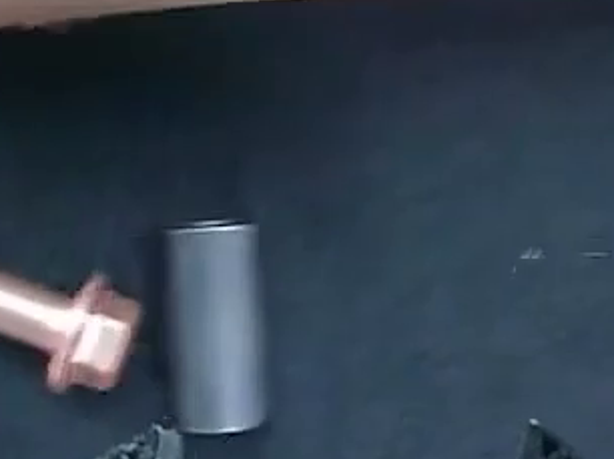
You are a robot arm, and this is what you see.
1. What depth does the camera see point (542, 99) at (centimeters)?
15.6 cm.
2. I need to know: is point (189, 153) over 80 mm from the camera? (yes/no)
Yes.
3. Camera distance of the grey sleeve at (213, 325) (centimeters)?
15.1 cm.
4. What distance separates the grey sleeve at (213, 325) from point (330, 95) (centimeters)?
4.4 cm.
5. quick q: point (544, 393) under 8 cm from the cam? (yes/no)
No.
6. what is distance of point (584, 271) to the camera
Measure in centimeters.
16.1 cm.
